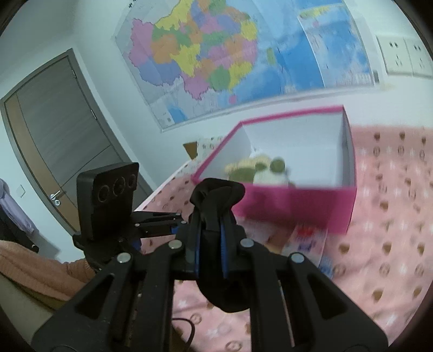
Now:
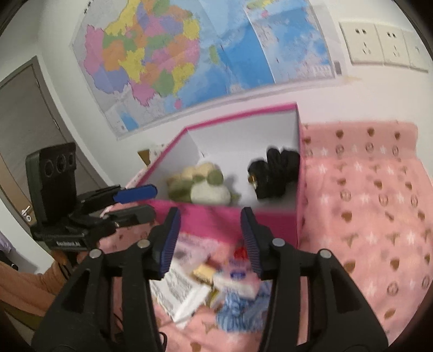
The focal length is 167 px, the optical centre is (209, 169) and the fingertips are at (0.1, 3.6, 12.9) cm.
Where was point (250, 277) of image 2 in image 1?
[314, 250]
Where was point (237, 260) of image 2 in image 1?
[301, 236]
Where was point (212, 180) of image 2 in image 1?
[276, 167]
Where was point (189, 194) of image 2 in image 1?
[251, 180]
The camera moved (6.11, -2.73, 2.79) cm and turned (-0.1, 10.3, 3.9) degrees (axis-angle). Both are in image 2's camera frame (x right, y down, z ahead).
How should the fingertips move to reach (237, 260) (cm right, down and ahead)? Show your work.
Same point in image 1: (301, 236)
Lens distortion: significant, but it mostly cancels in the depth
Without the rotation = (301, 236) rotated by (0.1, -10.3, -3.9) degrees = (269, 226)
Parallax in y = 226 - 260 = -34 px
Pixels from centre = 226 - 169 = 57 px
Depth = (focal length × move down - pixels from centre × move ahead) / parallax = (167 × (-2.73) - 57 × 2.79) / (-34) = (-455.91 - 159.03) / (-34) = -614.94 / (-34) = 18.1 cm
Right of the camera ≈ 3.4 cm
Down from the camera ≈ 11.2 cm
From the fingertips = (right, down, depth) - fingertips = (3.4, 11.2, 18.1) - (0.1, 3.6, 12.9) = (3.3, 7.6, 5.2) cm
Would closing now pinch that exact spot? no
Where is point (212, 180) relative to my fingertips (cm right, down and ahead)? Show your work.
Same point in image 1: (276, 167)
Lens distortion: too large to triangulate
Depth by eye ≈ 27.4 cm
Right of the camera = (x - centre x) × depth / focal length = (212 - 209) × 27.4 / 167 = 0.5 cm
Down from the camera = (y - centre y) × depth / focal length = (180 - 169) × 27.4 / 167 = 1.8 cm
From the fingertips = (right, down, depth) - fingertips = (0.5, 1.8, 27.4) - (0.1, 3.6, 12.9) = (0.4, -1.8, 14.5) cm
Would closing now pinch that exact spot? no
